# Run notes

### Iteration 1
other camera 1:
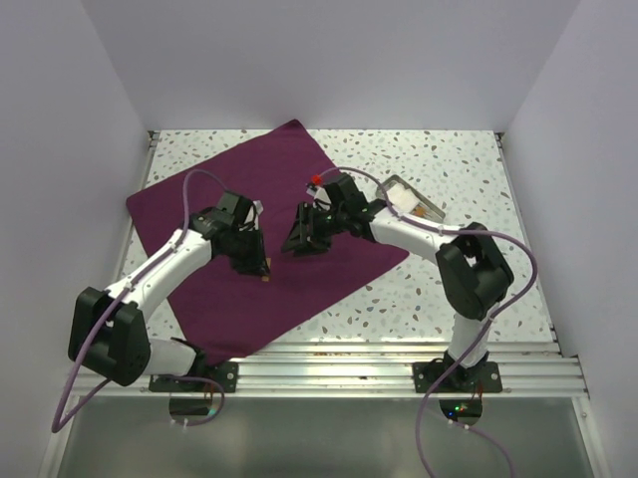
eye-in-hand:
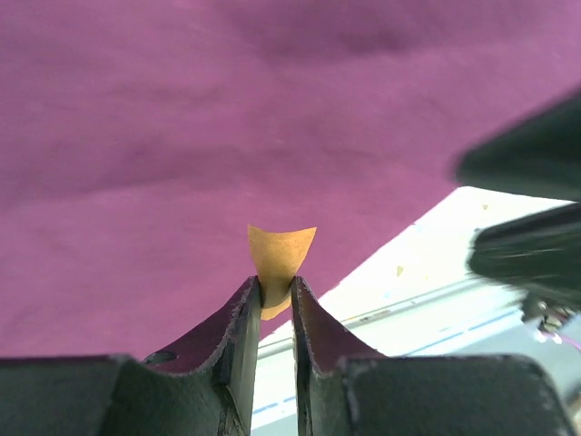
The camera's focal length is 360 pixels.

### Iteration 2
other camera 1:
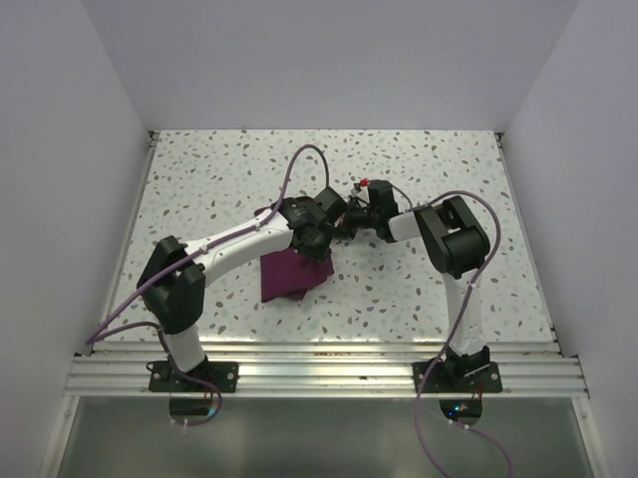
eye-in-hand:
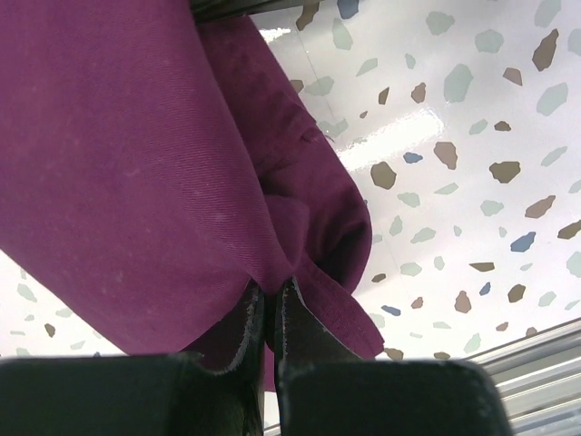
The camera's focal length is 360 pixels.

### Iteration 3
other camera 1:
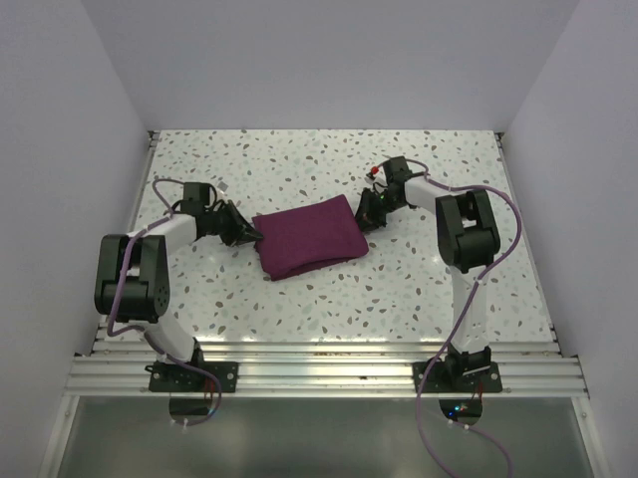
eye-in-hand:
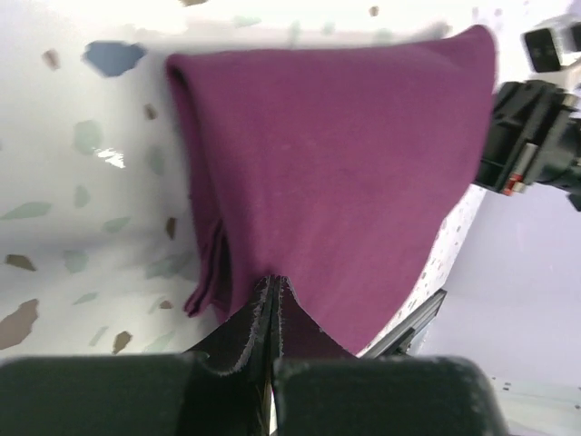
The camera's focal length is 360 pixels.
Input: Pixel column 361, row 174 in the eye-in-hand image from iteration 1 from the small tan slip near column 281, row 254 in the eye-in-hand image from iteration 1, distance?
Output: 13.5 cm
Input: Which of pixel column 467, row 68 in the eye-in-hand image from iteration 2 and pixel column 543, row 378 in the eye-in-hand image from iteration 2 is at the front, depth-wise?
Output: Pixel column 467, row 68 in the eye-in-hand image from iteration 2
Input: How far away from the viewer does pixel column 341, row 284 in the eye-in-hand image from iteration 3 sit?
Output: 19.3 cm
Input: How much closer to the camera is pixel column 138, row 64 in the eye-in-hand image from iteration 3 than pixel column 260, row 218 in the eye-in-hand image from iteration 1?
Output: 11.0 cm
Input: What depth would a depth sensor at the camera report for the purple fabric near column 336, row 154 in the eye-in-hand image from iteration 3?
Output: 15.2 cm
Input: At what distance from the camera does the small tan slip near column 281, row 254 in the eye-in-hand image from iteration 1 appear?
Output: 12.7 cm
